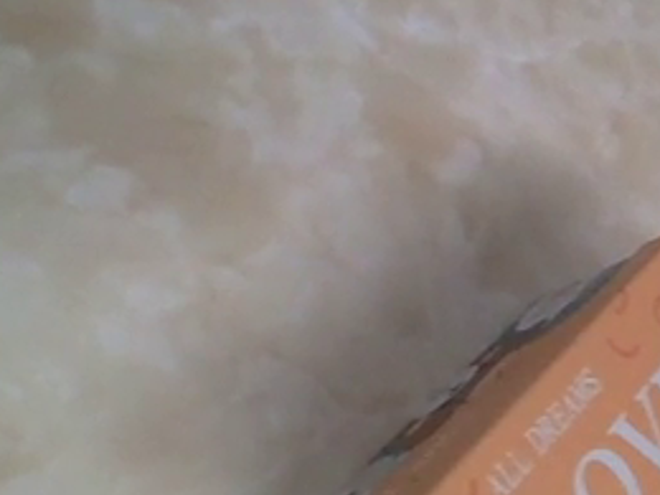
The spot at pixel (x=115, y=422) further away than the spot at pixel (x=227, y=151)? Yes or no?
No.
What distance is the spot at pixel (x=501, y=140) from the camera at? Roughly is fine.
387mm.
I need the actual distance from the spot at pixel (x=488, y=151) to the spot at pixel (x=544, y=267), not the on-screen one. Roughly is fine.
50mm.
